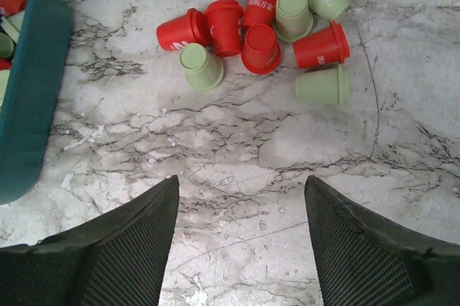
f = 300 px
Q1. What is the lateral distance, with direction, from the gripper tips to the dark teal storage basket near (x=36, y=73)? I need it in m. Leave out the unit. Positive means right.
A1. -0.183

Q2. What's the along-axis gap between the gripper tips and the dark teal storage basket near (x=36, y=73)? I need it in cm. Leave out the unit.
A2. 14.1

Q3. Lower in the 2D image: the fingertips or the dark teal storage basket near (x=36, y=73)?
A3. the fingertips

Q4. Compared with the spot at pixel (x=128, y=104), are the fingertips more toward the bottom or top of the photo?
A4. bottom

